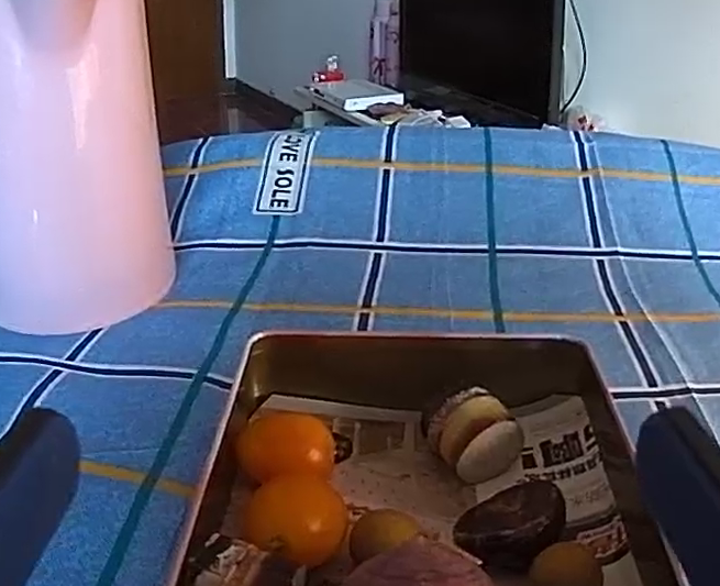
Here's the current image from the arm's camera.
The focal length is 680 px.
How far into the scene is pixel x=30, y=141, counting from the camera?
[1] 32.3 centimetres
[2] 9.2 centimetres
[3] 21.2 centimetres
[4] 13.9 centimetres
[1] 32.3 centimetres
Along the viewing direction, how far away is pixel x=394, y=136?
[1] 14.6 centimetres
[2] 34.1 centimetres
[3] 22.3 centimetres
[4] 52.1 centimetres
[4] 52.1 centimetres
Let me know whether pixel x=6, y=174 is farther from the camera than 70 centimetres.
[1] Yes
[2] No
[2] No
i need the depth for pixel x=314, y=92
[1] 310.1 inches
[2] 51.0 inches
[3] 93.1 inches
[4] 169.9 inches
[3] 93.1 inches
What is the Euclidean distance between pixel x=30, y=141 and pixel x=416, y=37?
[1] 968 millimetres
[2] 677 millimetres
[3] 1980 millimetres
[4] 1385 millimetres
[3] 1980 millimetres
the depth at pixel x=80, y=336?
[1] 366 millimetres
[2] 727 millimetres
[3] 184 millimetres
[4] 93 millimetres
[1] 366 millimetres
